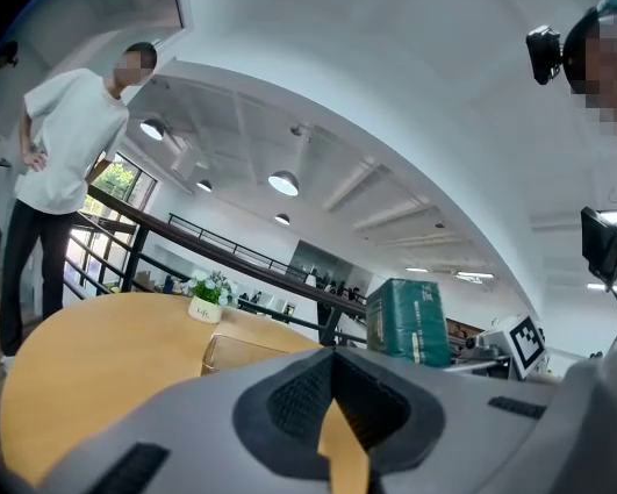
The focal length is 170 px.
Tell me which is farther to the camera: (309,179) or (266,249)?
(266,249)

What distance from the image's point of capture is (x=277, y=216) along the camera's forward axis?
14.558ft

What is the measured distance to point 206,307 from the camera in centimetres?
49.5

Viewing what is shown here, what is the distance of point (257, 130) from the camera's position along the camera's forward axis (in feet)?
9.513

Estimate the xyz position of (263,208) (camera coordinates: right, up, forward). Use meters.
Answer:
(-1.352, 1.145, 5.194)

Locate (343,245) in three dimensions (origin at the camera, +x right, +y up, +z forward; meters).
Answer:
(1.135, 0.047, 5.660)

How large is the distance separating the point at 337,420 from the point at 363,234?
548.9cm

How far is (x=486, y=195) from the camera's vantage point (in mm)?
1130

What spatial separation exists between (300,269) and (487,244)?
4797 mm

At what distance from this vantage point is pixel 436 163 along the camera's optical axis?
0.999m

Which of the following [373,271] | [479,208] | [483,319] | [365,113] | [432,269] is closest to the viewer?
[365,113]

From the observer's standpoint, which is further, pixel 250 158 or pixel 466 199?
pixel 250 158

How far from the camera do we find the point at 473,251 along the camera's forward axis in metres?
2.970

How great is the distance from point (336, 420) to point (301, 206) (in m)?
5.389

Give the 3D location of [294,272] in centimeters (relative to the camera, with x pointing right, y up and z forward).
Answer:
(-43.8, -78.5, 538.9)

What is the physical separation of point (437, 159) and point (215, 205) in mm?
5434

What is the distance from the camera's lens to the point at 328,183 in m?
3.930

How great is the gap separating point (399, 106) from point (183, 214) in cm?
570.0

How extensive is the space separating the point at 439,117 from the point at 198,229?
18.668 ft

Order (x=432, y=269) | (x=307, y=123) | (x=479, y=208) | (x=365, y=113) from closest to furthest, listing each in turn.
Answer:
(x=365, y=113) → (x=479, y=208) → (x=307, y=123) → (x=432, y=269)

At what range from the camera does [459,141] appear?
3.593ft

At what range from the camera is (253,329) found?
0.592 m

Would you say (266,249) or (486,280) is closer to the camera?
(486,280)
